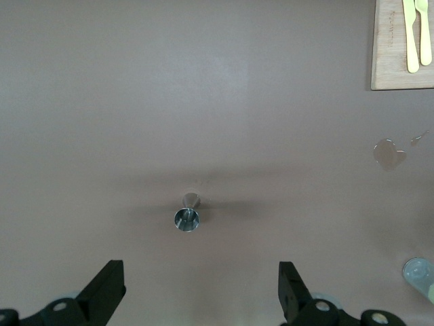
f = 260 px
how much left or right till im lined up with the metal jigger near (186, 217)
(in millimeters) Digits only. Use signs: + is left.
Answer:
+54
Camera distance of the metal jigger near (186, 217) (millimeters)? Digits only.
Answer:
512
